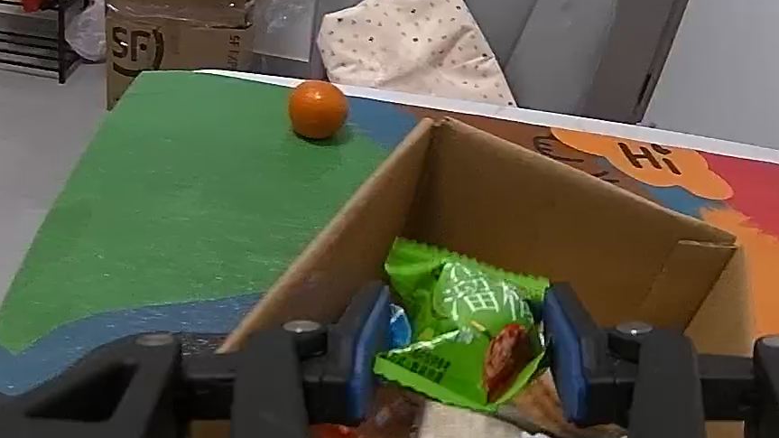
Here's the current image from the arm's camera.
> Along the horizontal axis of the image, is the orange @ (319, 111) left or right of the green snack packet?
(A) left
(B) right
A
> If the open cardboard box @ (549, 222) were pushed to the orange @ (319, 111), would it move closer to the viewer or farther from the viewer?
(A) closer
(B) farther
B
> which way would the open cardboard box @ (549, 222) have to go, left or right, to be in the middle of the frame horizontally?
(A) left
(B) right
A
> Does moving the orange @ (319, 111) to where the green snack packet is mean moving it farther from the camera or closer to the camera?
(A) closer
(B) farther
A
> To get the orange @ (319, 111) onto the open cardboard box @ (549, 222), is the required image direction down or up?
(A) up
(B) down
B
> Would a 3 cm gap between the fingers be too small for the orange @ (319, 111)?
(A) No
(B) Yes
B
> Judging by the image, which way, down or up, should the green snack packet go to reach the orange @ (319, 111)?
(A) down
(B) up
B
